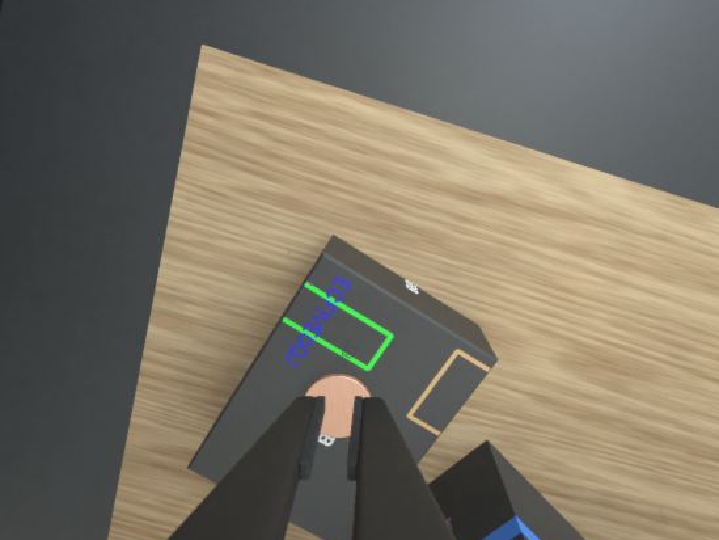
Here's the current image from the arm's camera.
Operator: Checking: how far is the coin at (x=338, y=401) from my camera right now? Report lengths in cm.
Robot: Around 13.9 centimetres
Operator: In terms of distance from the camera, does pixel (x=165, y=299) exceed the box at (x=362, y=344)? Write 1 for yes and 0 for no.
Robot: 1
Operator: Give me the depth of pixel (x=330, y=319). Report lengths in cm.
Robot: Around 13.3 centimetres
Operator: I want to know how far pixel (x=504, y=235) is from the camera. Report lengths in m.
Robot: Around 0.154 metres
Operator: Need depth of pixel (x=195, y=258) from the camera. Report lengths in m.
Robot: Around 0.162 metres
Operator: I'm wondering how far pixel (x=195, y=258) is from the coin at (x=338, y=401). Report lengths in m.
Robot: Around 0.075 metres
